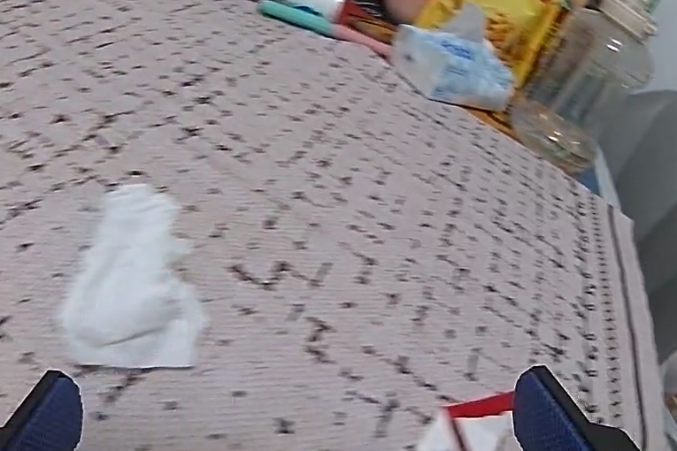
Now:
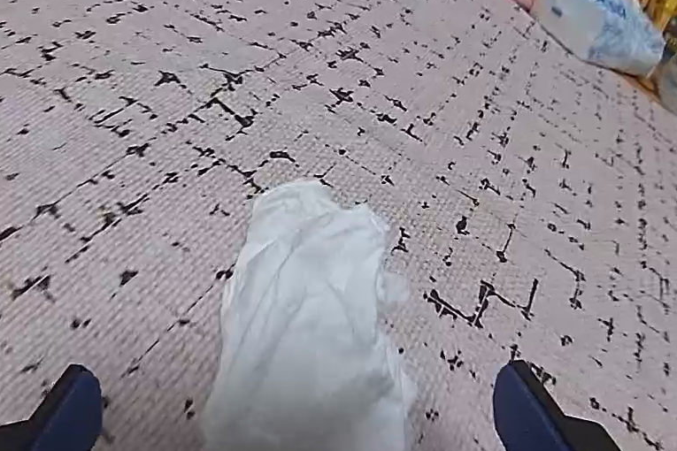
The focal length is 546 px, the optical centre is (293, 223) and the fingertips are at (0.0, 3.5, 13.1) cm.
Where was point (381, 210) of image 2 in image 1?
[204, 209]
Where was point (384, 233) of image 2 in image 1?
[178, 212]
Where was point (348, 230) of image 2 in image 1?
[150, 207]
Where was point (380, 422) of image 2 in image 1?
[174, 334]
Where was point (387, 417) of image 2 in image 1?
[178, 331]
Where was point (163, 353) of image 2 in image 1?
[44, 292]
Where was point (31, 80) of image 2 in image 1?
out of view
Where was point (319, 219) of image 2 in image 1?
[135, 201]
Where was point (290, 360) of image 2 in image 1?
[109, 286]
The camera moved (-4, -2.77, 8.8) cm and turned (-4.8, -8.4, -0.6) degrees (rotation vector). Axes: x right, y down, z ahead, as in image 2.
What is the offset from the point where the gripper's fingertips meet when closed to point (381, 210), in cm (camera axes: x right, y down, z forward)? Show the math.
Match in image 1: (204, 209)
Lens distortion: small
With the camera's turn undone = (204, 209) rotated by (4.8, 8.4, 0.6) degrees = (285, 163)
Shift in x = 285 - 381 = -96 px
Pixels from centre = 285 - 293 = -8 px
Depth = (focal length * move right - pixels from centre * move ahead) / shift = (546 * (-4) - (-8) * 8.8) / (-96) = (-2184 - (-70.4)) / (-96) = -2113.6 / (-96) = 22.0 cm
Right of the camera = (x - centre x) * depth / focal length = (381 - 293) * 22.0 / 546 = 3.5 cm
Down from the camera = (y - centre y) * depth / focal length = (210 - 223) * 22.0 / 546 = -0.5 cm
From the fingertips = (right, down, depth) - fingertips = (3.5, -0.5, 22.0) - (0.0, 3.5, 13.1) = (3.5, -4.0, 8.9) cm
If I closed now, would that point be between the fingertips? no
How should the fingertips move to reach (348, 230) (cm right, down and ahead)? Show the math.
Match in image 1: (150, 207)
Lens distortion: small
With the camera's turn undone = (150, 207) rotated by (4.8, 8.4, 0.6) degrees = (233, 161)
Shift in x = 233 - 348 = -115 px
Pixels from centre = 233 - 293 = -60 px
Depth = (focal length * move right - pixels from centre * move ahead) / shift = (546 * (-4) - (-60) * 8.8) / (-115) = (-2184 - (-528)) / (-115) = -1656 / (-115) = 14.4 cm
Right of the camera = (x - centre x) * depth / focal length = (348 - 293) * 14.4 / 546 = 1.5 cm
Down from the camera = (y - centre y) * depth / focal length = (230 - 223) * 14.4 / 546 = 0.2 cm
From the fingertips = (right, down, depth) - fingertips = (1.5, 0.2, 14.4) - (0.0, 3.5, 13.1) = (1.5, -3.3, 1.3) cm
If I closed now, would that point be between the fingertips? no
